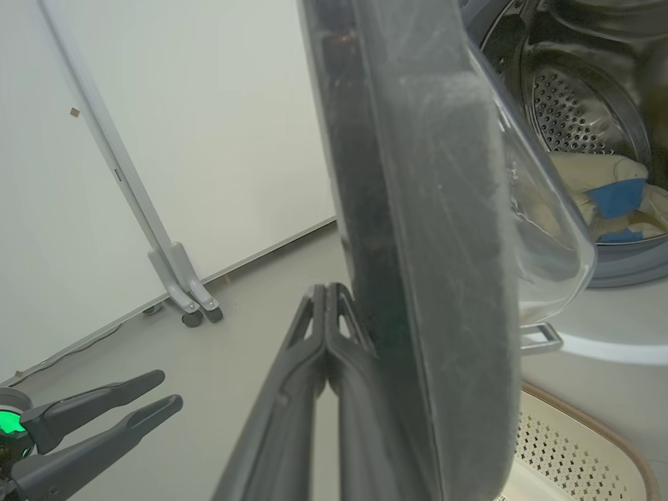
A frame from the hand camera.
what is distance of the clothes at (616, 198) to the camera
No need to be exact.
~418 mm
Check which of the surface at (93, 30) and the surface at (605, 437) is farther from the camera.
The surface at (93, 30)
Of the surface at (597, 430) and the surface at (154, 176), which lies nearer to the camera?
The surface at (597, 430)
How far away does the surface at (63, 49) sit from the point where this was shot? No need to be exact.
~775 mm
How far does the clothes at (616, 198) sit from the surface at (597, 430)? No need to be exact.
~279 mm
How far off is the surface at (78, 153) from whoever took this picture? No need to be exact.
~861 mm
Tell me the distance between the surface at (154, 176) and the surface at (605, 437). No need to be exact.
~1100 mm
